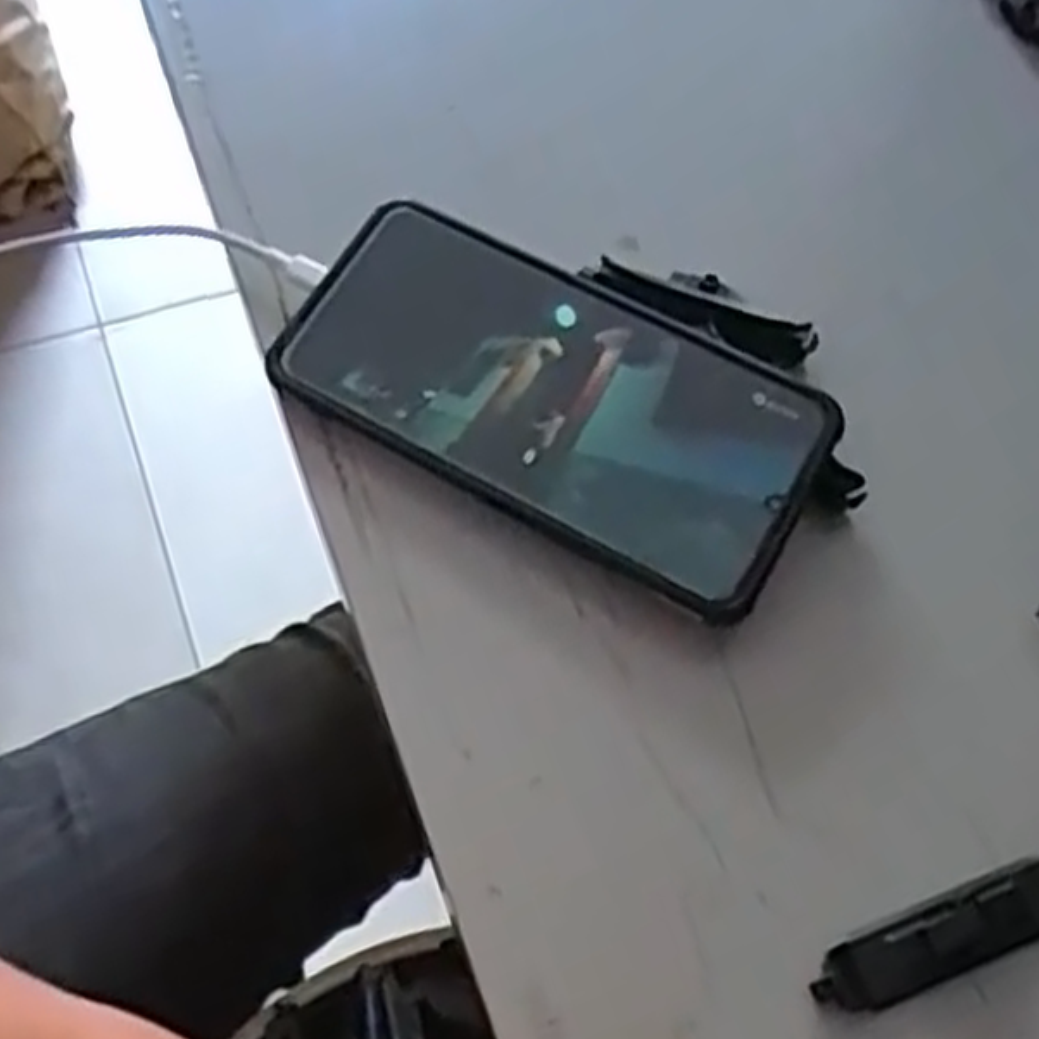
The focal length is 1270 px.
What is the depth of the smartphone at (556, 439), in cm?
39.7
